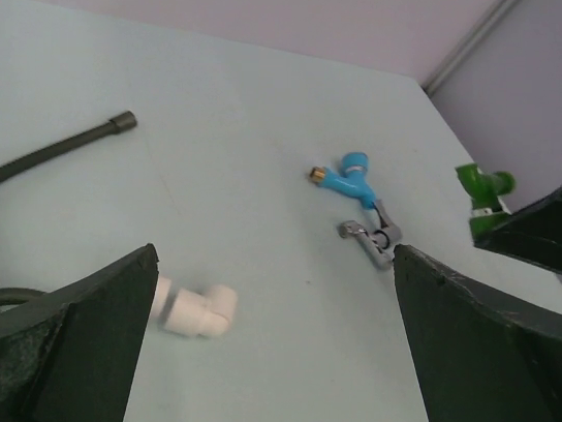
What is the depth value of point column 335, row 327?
44 cm
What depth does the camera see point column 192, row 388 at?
34 cm
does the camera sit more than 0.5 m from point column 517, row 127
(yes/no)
yes
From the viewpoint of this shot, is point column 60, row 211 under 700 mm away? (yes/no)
yes
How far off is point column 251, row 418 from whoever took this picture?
35 cm
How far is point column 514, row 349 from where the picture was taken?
8 cm
